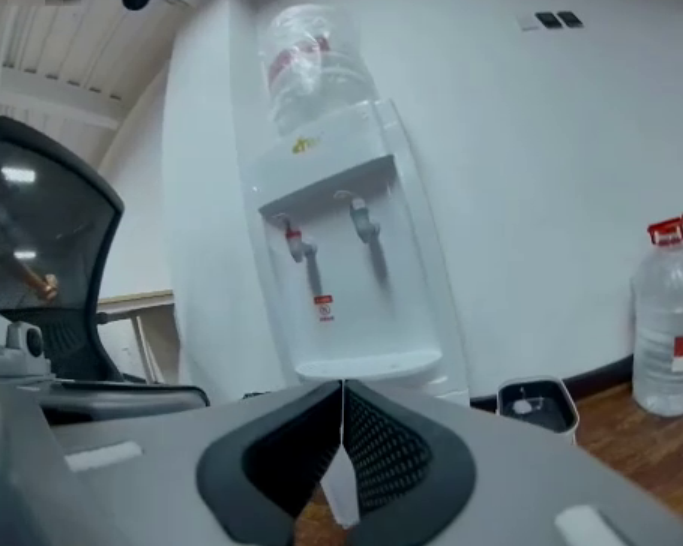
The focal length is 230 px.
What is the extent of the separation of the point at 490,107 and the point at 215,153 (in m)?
0.950

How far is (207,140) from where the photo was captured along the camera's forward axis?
0.716 meters

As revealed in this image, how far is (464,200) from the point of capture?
0.612m

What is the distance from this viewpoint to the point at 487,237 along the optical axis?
0.593 m

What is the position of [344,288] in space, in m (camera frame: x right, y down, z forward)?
(0.005, 0.025, 0.361)

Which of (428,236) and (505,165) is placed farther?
(505,165)

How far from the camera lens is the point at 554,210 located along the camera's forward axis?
1.650ft

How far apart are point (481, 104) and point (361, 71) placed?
0.470 meters

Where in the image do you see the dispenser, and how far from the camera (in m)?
(347, 270), 0.357 m

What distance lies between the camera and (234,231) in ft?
2.195

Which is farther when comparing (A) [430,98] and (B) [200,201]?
(B) [200,201]

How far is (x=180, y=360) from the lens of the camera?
131.1cm

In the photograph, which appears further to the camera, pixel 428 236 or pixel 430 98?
pixel 430 98

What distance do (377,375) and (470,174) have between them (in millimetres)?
639

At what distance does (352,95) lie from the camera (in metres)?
0.376

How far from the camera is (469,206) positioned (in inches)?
23.95

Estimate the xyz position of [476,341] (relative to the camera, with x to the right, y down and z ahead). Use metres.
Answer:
(0.414, 0.212, 0.616)

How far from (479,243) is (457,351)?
457mm
